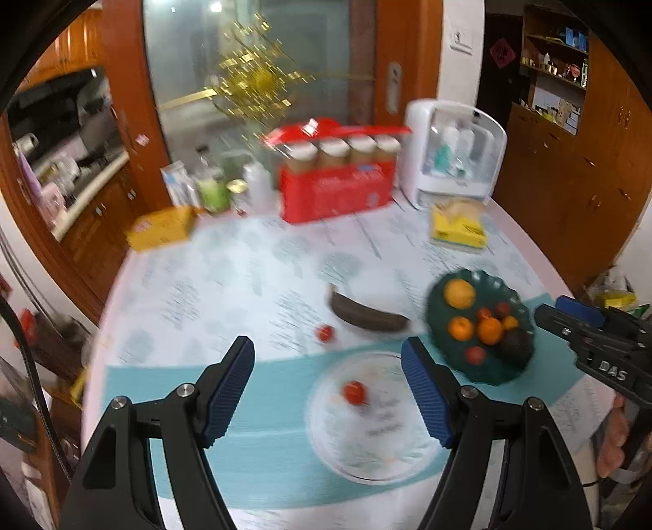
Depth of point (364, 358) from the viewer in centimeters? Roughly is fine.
36cm.

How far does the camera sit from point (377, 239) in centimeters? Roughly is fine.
54cm.

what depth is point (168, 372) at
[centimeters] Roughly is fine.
33cm.

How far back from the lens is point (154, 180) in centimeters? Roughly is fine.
56cm.

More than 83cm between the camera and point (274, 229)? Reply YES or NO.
NO.

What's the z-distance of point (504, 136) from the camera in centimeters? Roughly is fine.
43cm.

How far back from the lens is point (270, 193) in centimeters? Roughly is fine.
59cm.

